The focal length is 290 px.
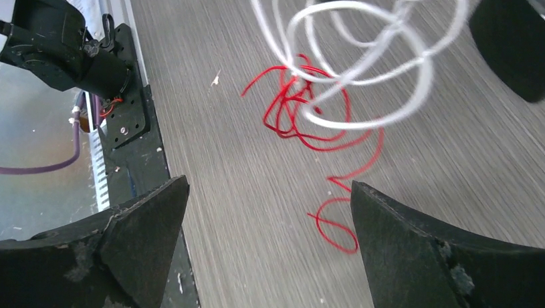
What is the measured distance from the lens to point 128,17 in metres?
0.466

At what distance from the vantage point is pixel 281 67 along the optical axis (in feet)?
1.063

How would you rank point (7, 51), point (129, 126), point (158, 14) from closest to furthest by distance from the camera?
point (7, 51) → point (129, 126) → point (158, 14)

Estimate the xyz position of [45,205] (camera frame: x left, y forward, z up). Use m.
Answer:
(0.353, 0.445, -0.080)

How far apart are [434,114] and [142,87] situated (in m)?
0.367

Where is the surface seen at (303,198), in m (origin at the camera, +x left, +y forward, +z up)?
(-0.030, 0.281, -0.043)

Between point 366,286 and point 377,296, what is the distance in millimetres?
147

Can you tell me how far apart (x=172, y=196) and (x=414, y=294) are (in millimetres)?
101

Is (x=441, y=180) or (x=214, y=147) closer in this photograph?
(x=441, y=180)

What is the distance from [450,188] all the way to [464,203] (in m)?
0.015

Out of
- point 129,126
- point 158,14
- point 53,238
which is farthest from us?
point 158,14

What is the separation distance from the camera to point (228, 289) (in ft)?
0.961

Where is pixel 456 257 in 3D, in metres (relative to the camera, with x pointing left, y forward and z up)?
(-0.041, 0.065, -0.023)

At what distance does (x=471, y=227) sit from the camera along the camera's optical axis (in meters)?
0.221

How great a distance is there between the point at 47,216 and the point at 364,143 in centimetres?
47.2

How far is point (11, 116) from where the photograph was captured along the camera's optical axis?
0.550 metres

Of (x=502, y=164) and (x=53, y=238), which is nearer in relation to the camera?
(x=53, y=238)

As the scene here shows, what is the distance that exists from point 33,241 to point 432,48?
30.3 centimetres

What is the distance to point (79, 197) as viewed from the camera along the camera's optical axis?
1.360 feet

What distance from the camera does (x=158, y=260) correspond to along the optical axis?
0.116 metres

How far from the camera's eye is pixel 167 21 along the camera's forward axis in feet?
1.389

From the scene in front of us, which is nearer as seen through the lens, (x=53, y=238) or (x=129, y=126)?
(x=53, y=238)

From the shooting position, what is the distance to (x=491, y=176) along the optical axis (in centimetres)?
22.2
